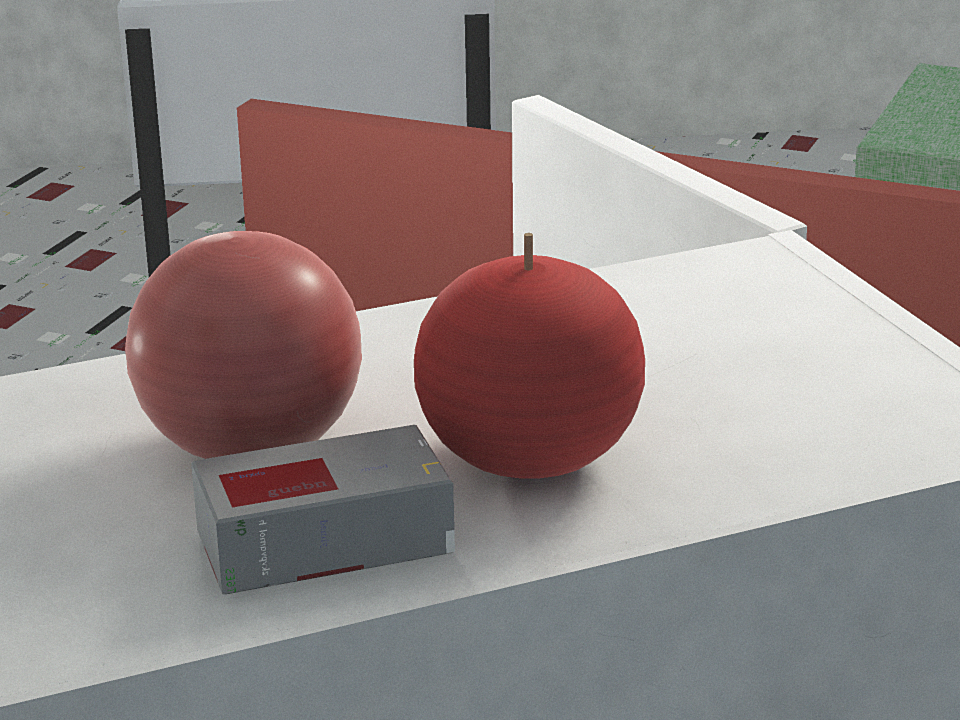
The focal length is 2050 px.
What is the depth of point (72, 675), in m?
0.498
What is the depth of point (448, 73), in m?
2.342
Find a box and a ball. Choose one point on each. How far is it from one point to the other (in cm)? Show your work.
Box: pixel (322, 508), depth ≈ 52.6 cm
Ball: pixel (243, 345), depth ≈ 54.9 cm
Difference across the image ≈ 4.8 cm
Depth difference = 54.9 − 52.6 = 2.3 cm
Total distance = √(difference across the image² + depth difference²) = √(4.8² + 2.3²) = 5.3 cm
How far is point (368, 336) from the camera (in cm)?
66.6
